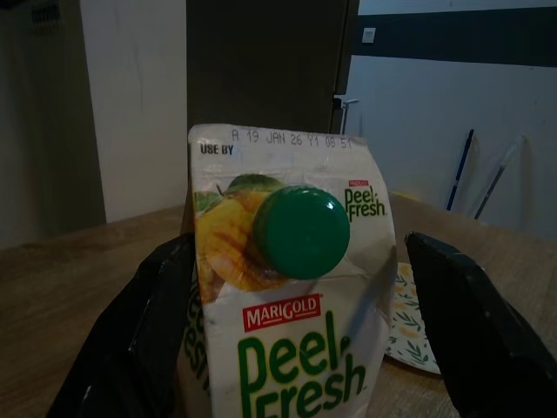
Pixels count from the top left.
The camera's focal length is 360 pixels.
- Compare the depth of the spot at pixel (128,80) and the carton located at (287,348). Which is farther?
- I think the spot at pixel (128,80).
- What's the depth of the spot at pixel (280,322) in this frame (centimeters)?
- About 10.3 centimeters from the camera.
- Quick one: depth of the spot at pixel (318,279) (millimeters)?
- It's about 109 millimeters away.
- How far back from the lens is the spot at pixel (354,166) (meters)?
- The depth is 0.119 meters.
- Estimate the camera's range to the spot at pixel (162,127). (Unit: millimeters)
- The depth is 539 millimeters.
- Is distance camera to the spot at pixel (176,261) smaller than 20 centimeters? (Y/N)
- Y
